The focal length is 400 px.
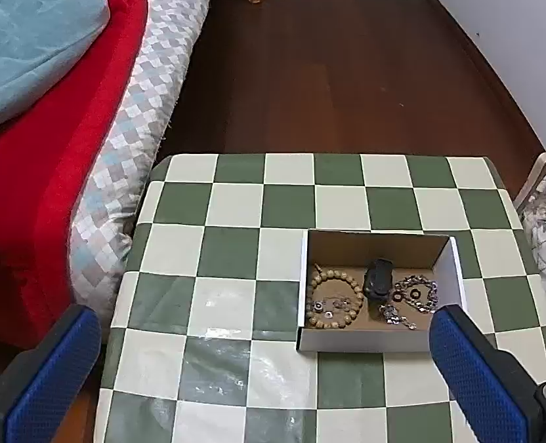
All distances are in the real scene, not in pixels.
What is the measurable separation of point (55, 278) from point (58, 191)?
124 millimetres

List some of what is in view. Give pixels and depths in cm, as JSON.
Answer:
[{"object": "cardboard box", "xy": [380, 341], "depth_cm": 40.1}, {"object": "checkered bench", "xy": [260, 434], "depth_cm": 38.2}]

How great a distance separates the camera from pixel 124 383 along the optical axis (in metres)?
0.41

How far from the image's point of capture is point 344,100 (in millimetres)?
1433

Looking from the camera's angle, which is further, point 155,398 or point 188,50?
point 188,50

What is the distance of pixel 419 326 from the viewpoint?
0.45 m

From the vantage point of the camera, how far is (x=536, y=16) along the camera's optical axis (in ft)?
3.51

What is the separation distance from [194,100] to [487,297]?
4.139ft

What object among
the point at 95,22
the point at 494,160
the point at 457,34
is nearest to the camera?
the point at 95,22

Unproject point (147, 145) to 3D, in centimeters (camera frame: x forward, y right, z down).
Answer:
(67.9, -22.1, -13.2)

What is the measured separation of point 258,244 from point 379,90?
117.9 cm

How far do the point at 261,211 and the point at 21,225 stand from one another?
342 mm

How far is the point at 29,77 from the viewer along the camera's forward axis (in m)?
0.62

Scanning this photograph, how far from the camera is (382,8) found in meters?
1.99

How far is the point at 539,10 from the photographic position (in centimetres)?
104.6

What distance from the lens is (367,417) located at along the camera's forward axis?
0.39 metres

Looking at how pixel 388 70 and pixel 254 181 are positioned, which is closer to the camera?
pixel 254 181

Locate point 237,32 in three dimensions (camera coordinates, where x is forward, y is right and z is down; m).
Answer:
(1.789, -0.167, -0.910)
